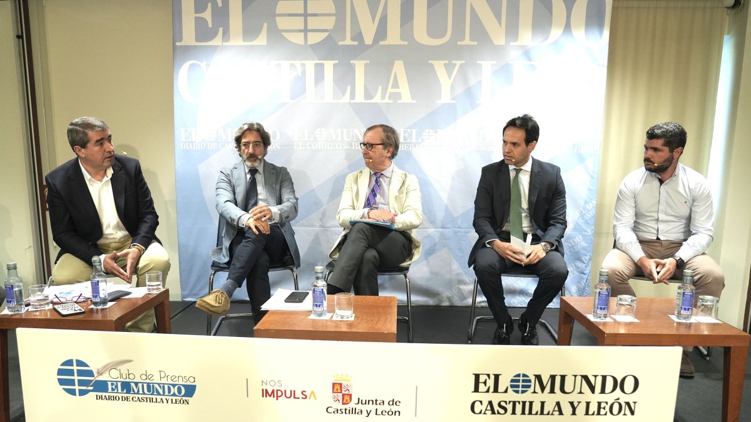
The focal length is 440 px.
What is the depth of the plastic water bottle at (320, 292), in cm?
188.0
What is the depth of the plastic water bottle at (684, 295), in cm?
192.0
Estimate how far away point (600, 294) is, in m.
1.927
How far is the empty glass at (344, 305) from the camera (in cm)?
188.4
